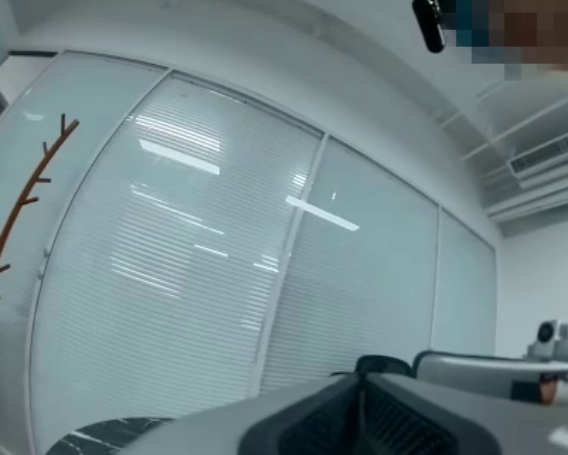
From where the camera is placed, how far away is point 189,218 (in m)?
1.026

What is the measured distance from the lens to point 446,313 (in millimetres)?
1167

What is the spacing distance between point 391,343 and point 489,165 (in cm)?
247.6

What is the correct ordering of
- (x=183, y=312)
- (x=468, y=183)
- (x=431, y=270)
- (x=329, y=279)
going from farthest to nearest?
(x=468, y=183)
(x=431, y=270)
(x=329, y=279)
(x=183, y=312)

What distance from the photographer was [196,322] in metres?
0.884

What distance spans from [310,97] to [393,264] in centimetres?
128.2

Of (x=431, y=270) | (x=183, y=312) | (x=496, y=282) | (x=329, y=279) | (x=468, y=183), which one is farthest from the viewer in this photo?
(x=468, y=183)

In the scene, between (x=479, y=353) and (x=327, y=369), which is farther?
(x=479, y=353)

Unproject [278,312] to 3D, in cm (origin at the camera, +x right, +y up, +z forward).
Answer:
(-3.9, -39.2, 96.2)

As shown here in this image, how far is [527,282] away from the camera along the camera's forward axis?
46.87 inches

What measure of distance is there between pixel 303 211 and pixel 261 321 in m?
0.597

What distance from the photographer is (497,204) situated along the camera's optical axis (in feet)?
5.254

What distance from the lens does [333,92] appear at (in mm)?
1537

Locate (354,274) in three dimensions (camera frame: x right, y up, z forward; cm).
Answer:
(38.5, -25.4, 111.2)

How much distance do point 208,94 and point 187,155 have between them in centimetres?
47.0

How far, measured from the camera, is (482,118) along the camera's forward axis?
1.437 meters

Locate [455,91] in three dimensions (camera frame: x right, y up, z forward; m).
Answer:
(1.407, 1.335, 1.427)

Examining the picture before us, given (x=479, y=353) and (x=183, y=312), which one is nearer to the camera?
(x=183, y=312)

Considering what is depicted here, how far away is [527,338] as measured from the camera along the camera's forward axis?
3.100 feet

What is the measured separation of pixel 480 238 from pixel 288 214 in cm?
194.9

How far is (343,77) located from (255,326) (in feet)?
6.421

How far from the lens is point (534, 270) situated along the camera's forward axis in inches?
46.19

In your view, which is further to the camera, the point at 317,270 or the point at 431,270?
the point at 431,270
